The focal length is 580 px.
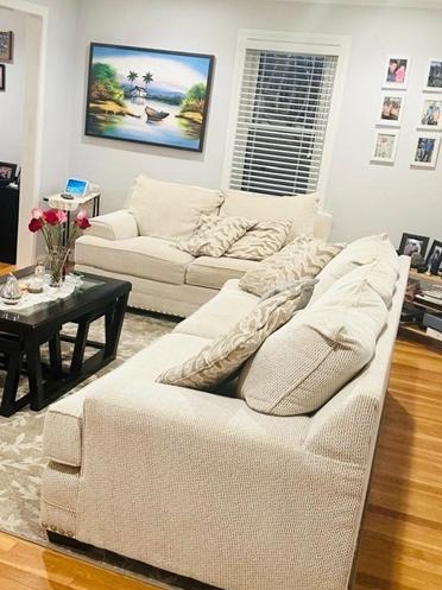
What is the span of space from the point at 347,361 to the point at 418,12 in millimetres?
3752

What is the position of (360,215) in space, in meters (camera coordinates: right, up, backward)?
(1.18, 0.68, -4.86)

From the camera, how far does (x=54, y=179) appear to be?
5.43 meters

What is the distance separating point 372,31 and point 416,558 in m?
3.90

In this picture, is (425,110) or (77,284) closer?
(77,284)

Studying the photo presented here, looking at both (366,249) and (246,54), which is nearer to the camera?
(366,249)

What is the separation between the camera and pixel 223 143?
512 cm

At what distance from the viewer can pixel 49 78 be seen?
5097mm

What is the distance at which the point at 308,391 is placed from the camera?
1.75 m

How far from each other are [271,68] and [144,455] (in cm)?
402

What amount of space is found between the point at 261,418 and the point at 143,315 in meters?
2.69

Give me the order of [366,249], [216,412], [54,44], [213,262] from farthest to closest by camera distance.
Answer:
[54,44]
[213,262]
[366,249]
[216,412]

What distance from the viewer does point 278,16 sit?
472 cm

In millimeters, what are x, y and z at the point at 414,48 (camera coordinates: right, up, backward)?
(1519, 1944, -4432)

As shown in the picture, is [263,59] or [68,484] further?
[263,59]

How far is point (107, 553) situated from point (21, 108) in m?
4.68

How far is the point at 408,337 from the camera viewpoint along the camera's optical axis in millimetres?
4561

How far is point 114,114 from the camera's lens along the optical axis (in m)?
5.34

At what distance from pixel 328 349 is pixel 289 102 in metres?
3.71

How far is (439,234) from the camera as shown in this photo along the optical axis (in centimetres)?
467

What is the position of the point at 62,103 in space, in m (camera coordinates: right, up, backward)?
(-1.47, 1.77, -5.34)

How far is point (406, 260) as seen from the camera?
357 cm

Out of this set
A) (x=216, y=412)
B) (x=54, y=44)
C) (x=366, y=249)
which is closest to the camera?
(x=216, y=412)
